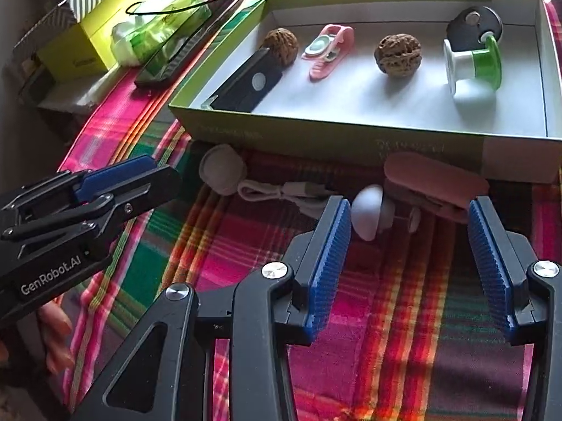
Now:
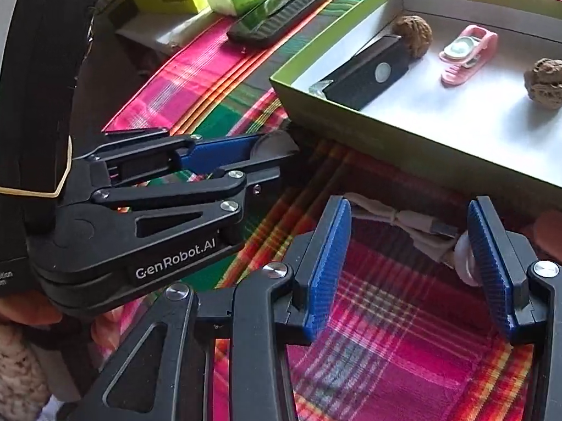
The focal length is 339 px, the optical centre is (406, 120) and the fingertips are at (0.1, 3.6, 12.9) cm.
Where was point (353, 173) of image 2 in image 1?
[249, 167]
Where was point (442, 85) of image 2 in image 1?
[310, 81]
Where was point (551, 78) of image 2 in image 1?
[394, 50]
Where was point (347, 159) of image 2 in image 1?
[242, 158]
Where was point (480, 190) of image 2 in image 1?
[343, 152]
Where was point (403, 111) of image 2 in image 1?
[280, 107]
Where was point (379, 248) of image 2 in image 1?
[275, 221]
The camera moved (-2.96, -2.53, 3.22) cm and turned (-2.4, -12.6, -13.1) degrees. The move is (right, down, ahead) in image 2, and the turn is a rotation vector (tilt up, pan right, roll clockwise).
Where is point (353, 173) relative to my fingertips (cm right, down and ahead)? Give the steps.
In image 1: (249, 167)
Lens distortion: large, but it has little effect on this depth
Without the rotation = (249, 167) rotated by (2.4, 12.6, 13.1) degrees = (328, 124)
Shift in y = 124 - 173 = -49 px
Pixels from centre = 124 - 120 = 4 px
Depth = (focal length * move down - pixels from centre * move ahead) / shift = (339 * (-2.53) - 4 * 3.22) / (-49) = (-857.67 - 12.88) / (-49) = -870.55 / (-49) = 17.8 cm
Right of the camera = (x - centre x) * depth / focal length = (353 - 406) * 17.8 / 339 = -2.8 cm
Down from the camera = (y - centre y) * depth / focal length = (173 - 120) * 17.8 / 339 = 2.8 cm
Offset = (right, down, depth) - fingertips = (-2.8, 2.8, 17.8) - (0.1, 3.6, 12.9) = (-2.9, -0.8, 4.9) cm
Would the fingertips close on that exact spot? no
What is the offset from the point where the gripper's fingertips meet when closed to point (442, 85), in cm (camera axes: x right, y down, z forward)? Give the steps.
In image 1: (310, 81)
Lens distortion: small
Without the rotation = (310, 81) rotated by (2.4, 12.6, 13.1) degrees = (398, 56)
Shift in x = 398 - 442 = -44 px
Pixels from centre = 398 - 406 = -8 px
Depth = (focal length * move right - pixels from centre * move ahead) / shift = (339 * (-2.96) - (-8) * 3.22) / (-44) = (-1003.44 - (-25.76)) / (-44) = -977.68 / (-44) = 22.2 cm
Right of the camera = (x - centre x) * depth / focal length = (442 - 406) * 22.2 / 339 = 2.4 cm
Down from the camera = (y - centre y) * depth / focal length = (85 - 120) * 22.2 / 339 = -2.3 cm
Offset = (right, down, depth) - fingertips = (2.4, -2.3, 22.2) - (0.1, 3.6, 12.9) = (2.3, -5.9, 9.3) cm
Would the fingertips close on that exact spot? no
